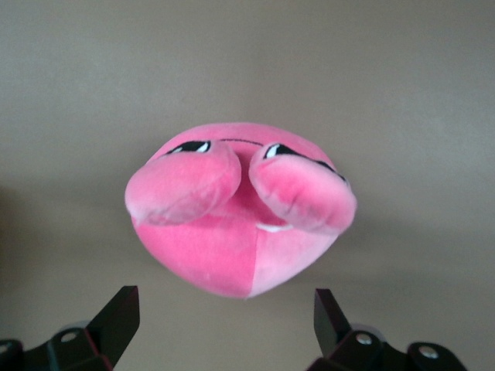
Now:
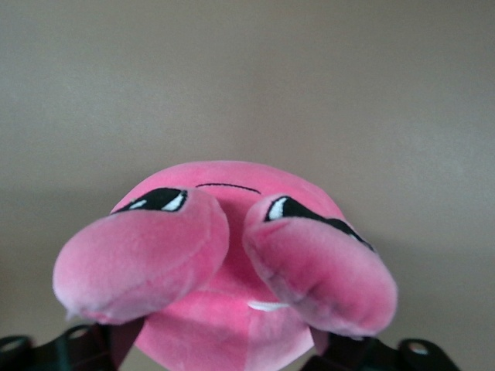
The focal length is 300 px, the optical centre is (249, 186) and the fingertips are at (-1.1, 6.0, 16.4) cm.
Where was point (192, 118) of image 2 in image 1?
[204, 88]
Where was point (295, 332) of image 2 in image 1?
[291, 249]
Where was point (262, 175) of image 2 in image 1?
[265, 133]
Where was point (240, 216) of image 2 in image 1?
[247, 161]
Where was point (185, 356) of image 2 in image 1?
[210, 268]
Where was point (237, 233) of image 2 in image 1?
[245, 171]
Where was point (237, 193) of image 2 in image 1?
[246, 146]
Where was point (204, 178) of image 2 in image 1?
[220, 136]
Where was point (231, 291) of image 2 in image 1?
[243, 215]
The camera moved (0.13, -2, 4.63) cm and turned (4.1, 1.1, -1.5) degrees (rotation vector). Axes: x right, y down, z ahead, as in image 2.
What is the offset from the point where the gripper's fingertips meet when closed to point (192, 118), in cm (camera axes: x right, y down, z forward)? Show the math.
In image 1: (204, 88)
Lens distortion: small
With the camera's turn undone = (204, 88) rotated by (-4.1, -1.1, 1.5) degrees = (201, 110)
Shift in x = 201 - 192 = 9 px, too small to triangulate
Estimated depth ≈ 27.5 cm
Right of the camera = (x - centre x) * depth / focal length = (192 - 249) * 27.5 / 300 = -5.2 cm
Down from the camera = (y - centre y) * depth / focal length = (118 - 186) * 27.5 / 300 = -6.2 cm
Offset = (right, down, depth) - fingertips = (-5.2, -6.2, 27.5) - (-1.1, 6.0, 16.4) = (-4.1, -12.2, 11.1) cm
Between the fingers? no
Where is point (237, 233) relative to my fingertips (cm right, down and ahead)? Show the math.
In image 1: (245, 171)
Lens distortion: small
With the camera's turn undone = (245, 171) rotated by (-4.1, -1.1, 1.5) degrees = (239, 192)
Shift in y = 192 - 233 = -41 px
Pixels from centre = 192 - 186 = 6 px
Depth = (focal length * move down - pixels from centre * move ahead) / shift = (300 * (-2) - 6 * 4.63) / (-41) = (-600 - 27.78) / (-41) = -627.78 / (-41) = 15.3 cm
Right of the camera = (x - centre x) * depth / focal length = (237 - 249) * 15.3 / 300 = -0.6 cm
Down from the camera = (y - centre y) * depth / focal length = (233 - 186) * 15.3 / 300 = 2.4 cm
Offset = (right, down, depth) - fingertips = (-0.6, 2.4, 15.3) - (-1.1, 6.0, 16.4) = (0.5, -3.6, -1.1) cm
Between the fingers? no
